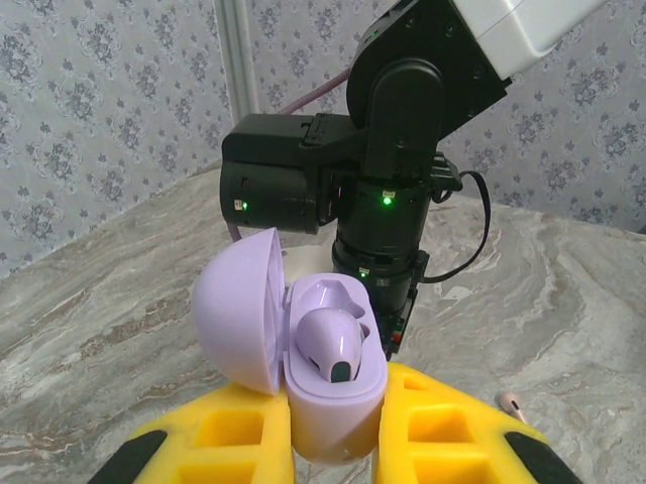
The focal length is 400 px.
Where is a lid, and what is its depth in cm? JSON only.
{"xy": [238, 294], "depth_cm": 7.2}
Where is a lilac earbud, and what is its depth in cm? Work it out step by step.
Pixel: (328, 333)
Edge pixels: (325, 378), (331, 308)
Span in pixels = sqrt((331 - 325)^2 + (378 - 308)^2) = 70 px
Actual span ≈ 1.3 cm
Depth = focal length * actual span / span in pixels = 400 * 1.3 / 70 = 7.4 cm
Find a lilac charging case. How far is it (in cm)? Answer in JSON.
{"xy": [247, 320], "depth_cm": 6.9}
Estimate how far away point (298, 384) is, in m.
0.071
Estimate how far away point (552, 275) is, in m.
0.463
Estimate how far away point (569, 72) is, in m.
0.513
